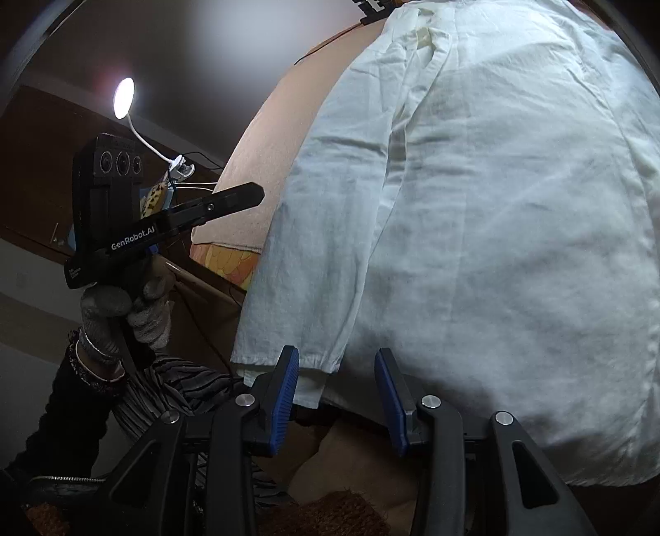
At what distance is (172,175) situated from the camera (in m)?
0.589

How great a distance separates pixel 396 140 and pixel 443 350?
0.126 meters

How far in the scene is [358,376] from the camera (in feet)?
0.385

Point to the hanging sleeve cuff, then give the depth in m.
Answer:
(315, 358), 0.123 m

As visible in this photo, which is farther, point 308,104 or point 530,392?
point 308,104

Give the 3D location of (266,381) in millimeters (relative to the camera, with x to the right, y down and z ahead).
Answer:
(-25, 36, 89)

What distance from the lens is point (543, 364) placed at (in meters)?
0.062

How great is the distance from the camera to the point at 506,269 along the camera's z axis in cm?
7.8

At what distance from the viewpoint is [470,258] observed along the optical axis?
9.1 cm

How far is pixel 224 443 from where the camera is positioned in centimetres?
5.6

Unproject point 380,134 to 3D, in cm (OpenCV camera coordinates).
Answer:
(3.1, -9.7, 14.0)

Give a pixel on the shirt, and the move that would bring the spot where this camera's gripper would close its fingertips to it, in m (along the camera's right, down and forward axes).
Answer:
(495, 227), offset (0.064, -0.060, -0.044)

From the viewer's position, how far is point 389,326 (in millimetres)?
109

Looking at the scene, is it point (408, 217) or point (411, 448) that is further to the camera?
point (408, 217)

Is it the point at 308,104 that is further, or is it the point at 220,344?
the point at 220,344

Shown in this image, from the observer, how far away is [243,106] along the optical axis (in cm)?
83.6

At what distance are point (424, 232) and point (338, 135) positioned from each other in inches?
3.68

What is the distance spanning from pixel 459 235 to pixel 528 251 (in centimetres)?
3.1

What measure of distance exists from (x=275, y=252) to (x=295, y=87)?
38.9cm

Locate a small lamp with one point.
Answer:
(123, 98)
